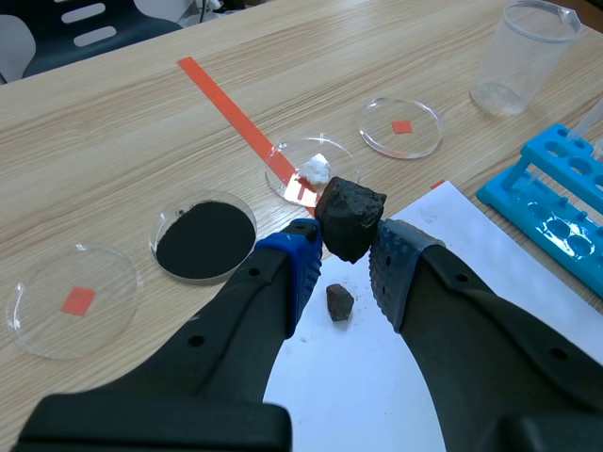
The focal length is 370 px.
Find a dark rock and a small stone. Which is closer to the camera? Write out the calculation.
Dark rock: at (349, 211), depth ≈ 13.4 cm
Small stone: at (340, 300), depth ≈ 26.7 cm
Comparison: 13.4 < 26.7
Closer: dark rock
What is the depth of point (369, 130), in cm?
39.1
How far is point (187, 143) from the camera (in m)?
0.37
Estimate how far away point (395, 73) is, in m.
0.45
